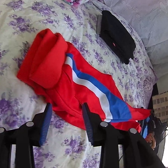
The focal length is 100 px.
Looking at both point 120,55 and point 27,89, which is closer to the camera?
point 27,89

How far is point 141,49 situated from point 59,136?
0.856 meters

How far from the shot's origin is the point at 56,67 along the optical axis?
0.145 meters

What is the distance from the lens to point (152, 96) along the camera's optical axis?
814mm

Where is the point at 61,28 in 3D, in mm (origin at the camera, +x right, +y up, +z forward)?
(-53, 142, 224)

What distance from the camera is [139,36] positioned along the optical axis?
66.7cm

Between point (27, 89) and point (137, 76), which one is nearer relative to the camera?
point (27, 89)

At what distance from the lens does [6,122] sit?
95 mm

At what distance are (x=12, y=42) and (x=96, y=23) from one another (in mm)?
432

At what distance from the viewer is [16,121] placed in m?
0.109

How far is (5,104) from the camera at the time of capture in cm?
10.0

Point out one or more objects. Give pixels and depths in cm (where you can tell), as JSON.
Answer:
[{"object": "red pants", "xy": [68, 78]}, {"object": "lace-covered pillow", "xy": [156, 15]}, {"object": "folded black garment", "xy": [116, 36], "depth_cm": 40.1}]

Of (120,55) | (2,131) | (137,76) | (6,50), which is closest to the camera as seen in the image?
(2,131)

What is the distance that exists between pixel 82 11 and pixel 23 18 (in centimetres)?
31.0

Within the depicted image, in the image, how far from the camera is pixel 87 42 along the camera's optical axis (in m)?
0.311

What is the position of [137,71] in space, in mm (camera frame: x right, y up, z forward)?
(458, 100, 747)

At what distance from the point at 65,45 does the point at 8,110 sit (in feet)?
0.486

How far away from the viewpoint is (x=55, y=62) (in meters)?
0.145
